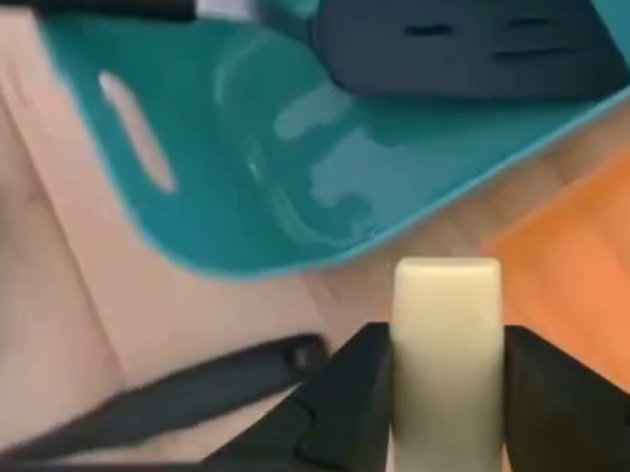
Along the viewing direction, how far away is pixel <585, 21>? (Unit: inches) 11.3 in
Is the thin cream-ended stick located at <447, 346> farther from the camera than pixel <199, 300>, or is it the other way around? pixel <199, 300>
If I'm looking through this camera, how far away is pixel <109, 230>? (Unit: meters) 0.360 m
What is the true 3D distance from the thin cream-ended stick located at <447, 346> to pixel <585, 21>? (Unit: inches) 10.1 in
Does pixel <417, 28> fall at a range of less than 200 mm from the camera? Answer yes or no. no
